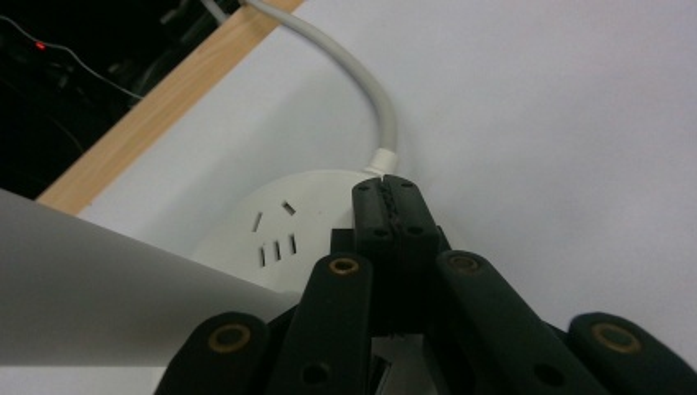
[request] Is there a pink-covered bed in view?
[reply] No
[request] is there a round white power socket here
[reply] Yes
